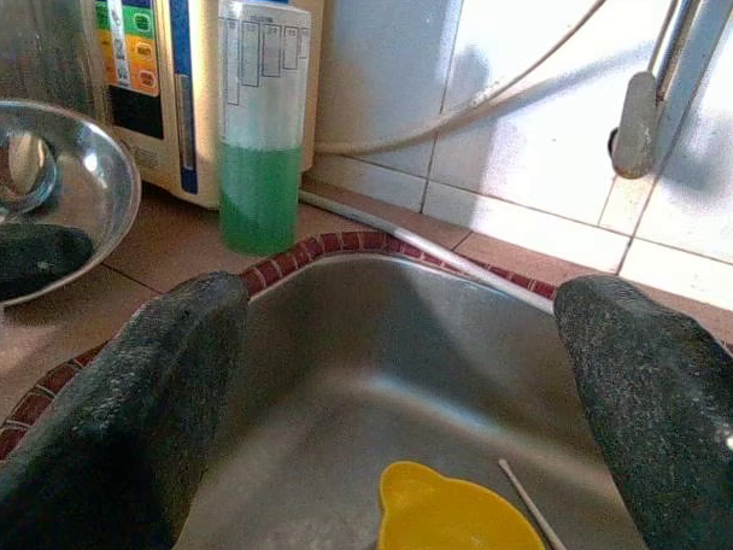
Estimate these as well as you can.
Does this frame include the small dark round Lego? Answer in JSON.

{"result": false}

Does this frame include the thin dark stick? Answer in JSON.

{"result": false}

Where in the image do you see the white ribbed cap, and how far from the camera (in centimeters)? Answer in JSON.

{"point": null, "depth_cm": null}

between the point at (x=588, y=169) and the point at (x=632, y=6) which is further from camera
Answer in JSON.

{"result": "point at (x=588, y=169)"}

